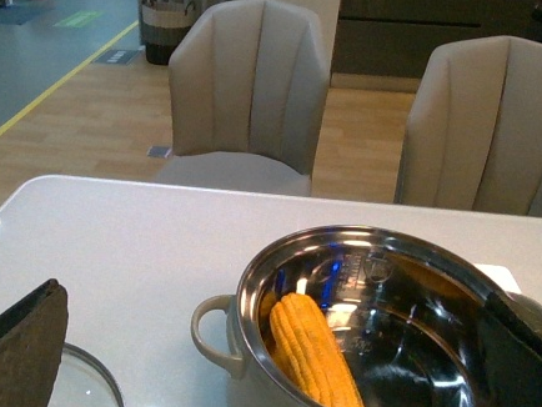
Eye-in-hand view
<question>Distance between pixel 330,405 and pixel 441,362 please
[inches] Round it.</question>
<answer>6 inches.</answer>
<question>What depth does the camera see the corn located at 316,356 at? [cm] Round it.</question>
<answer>40 centimeters.</answer>
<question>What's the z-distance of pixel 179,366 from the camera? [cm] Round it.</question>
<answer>51 centimeters.</answer>
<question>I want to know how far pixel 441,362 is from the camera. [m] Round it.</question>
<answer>0.46 meters.</answer>
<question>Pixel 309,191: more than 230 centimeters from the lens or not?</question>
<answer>Nope.</answer>
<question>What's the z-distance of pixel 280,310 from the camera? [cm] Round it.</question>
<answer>45 centimeters.</answer>
